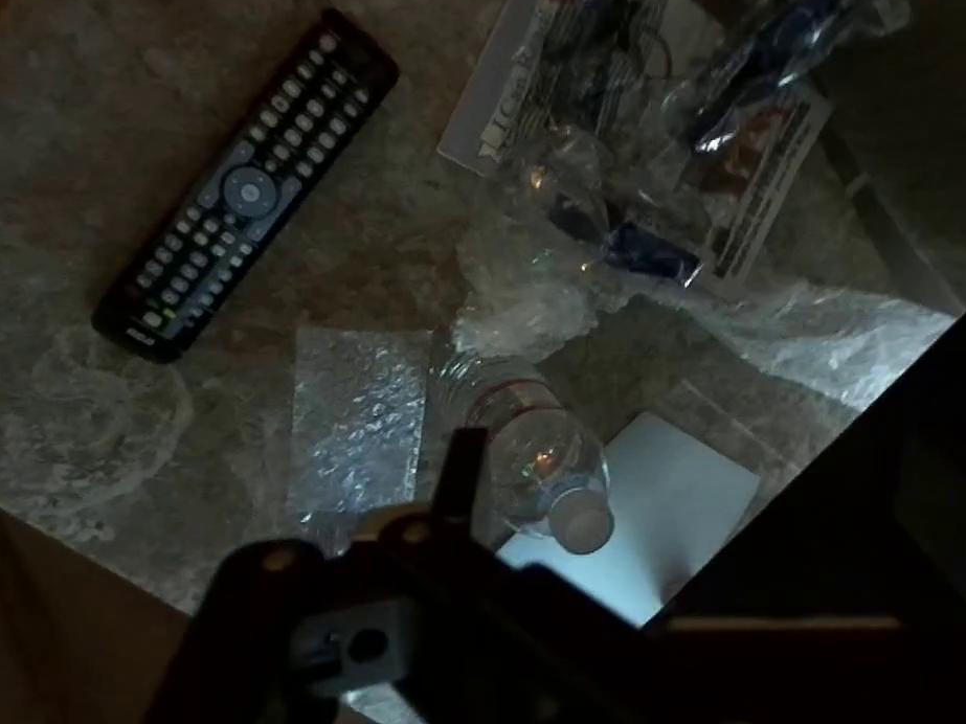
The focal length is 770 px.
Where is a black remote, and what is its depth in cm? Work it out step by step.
Location: (335, 78)
Endpoints: (125, 347), (368, 36)
Size in pixels = sqrt((368 - 125)^2 + (347 - 36)^2) = 395 px
Physical size ≈ 21.0 cm
Depth = focal length * physical size / size in pixels = 770 * 21.0 / 395 = 40.9 cm
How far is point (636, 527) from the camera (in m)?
0.611
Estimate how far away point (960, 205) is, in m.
0.527
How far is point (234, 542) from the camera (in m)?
0.500
